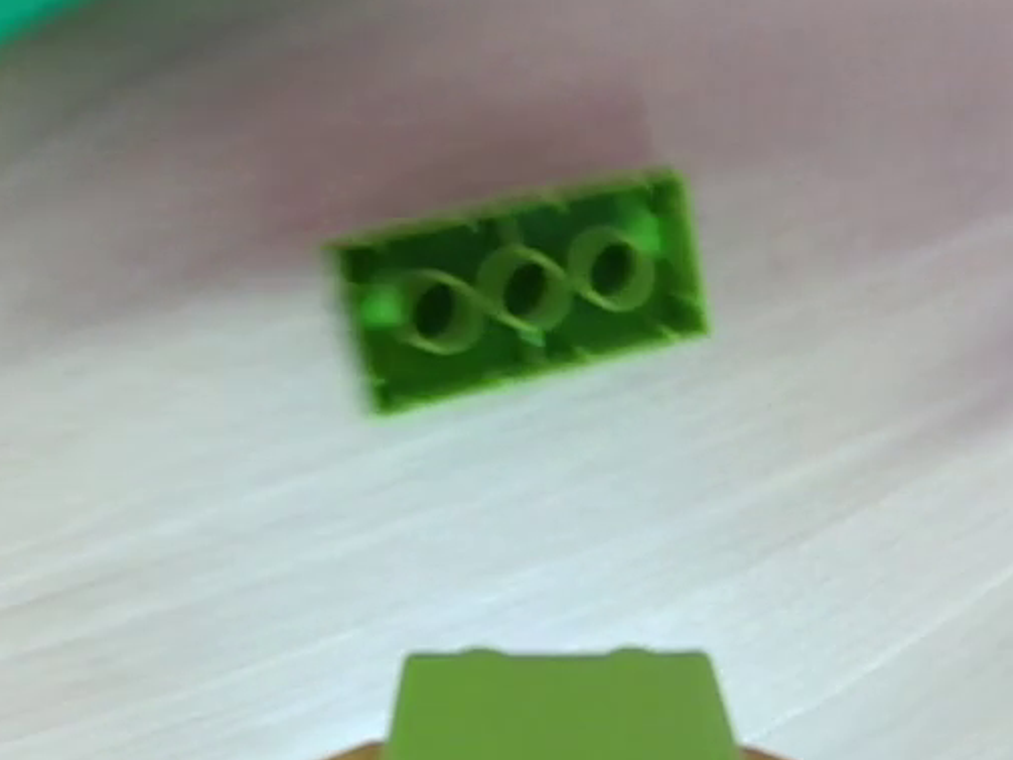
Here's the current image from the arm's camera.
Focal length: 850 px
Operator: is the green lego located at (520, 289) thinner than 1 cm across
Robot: Nope.
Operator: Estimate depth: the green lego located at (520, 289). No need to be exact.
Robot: 15 cm.
